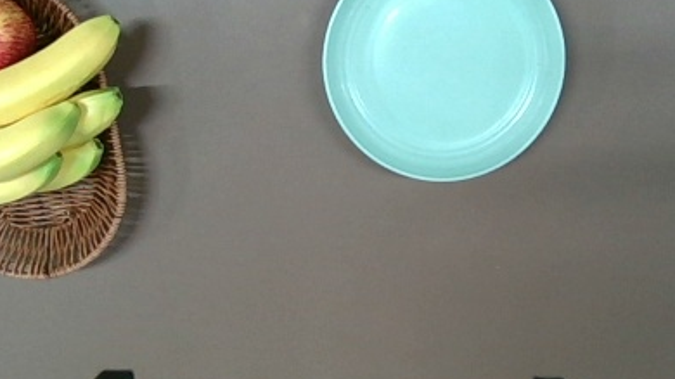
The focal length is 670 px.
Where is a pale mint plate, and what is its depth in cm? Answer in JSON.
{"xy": [442, 57], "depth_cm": 57.1}
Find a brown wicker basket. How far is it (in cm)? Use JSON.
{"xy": [23, 246], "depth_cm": 63.1}
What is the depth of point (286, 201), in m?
0.619
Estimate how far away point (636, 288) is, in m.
0.617
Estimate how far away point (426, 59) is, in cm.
57.2
